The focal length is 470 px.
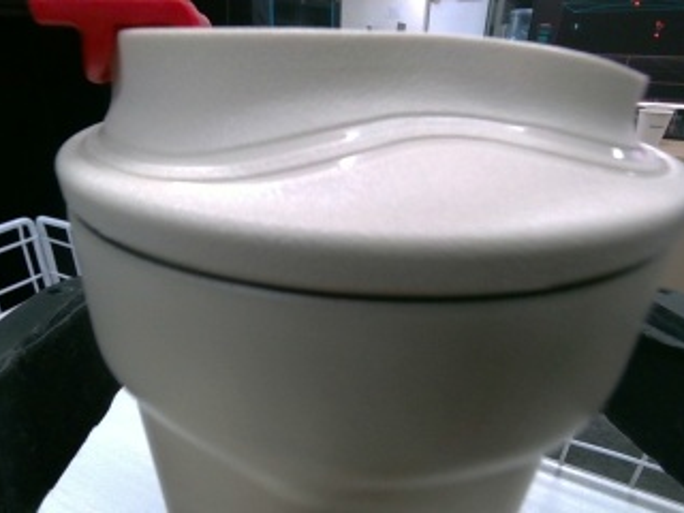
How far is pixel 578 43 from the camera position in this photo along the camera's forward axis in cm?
146.9

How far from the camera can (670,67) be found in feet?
4.683

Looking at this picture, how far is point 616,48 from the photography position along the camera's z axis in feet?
4.742

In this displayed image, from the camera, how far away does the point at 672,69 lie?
1.427m

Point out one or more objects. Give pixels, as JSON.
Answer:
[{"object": "cup", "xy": [368, 321]}]

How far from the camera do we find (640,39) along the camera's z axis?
1.417m

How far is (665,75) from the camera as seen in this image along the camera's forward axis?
1.438 metres

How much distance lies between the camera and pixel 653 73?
144.5 centimetres
